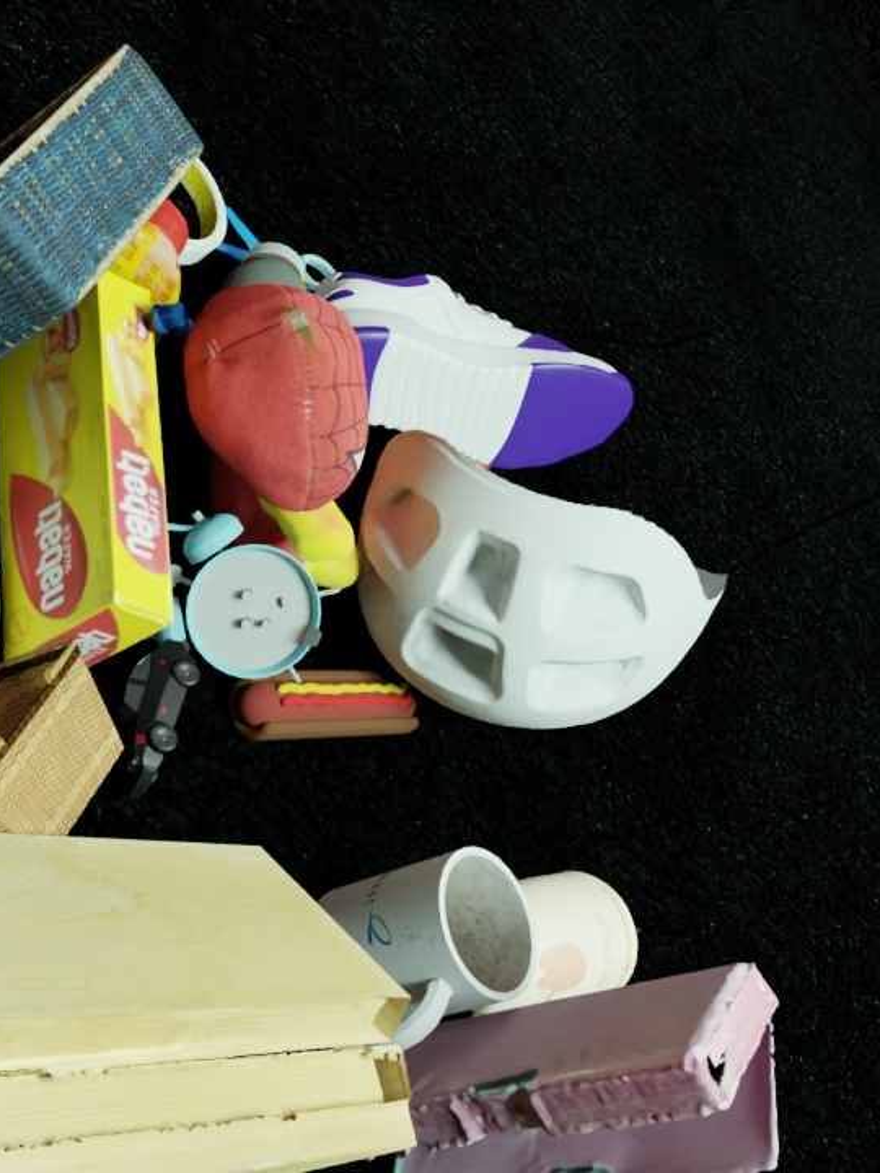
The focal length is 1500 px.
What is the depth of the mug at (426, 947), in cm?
82.0
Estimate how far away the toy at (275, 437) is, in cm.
84.5
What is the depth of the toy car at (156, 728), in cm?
79.1
